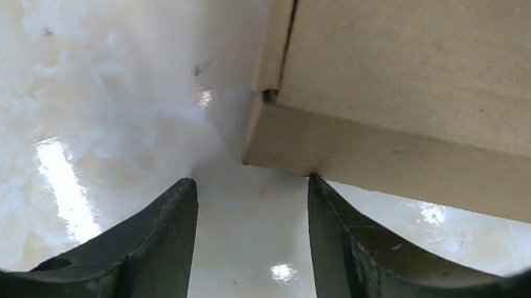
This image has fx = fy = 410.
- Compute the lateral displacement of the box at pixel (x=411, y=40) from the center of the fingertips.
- right 3.8 centimeters
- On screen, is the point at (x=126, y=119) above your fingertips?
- yes
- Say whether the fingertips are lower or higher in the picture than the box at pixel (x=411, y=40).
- lower
